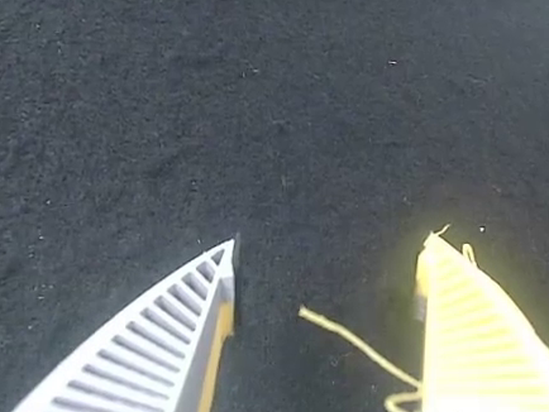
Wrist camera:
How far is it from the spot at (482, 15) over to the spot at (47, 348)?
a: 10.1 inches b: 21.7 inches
a
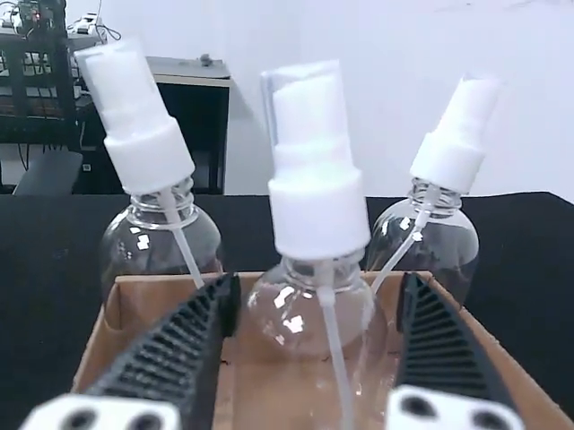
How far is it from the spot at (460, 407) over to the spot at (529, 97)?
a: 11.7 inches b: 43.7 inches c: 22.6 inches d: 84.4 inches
c
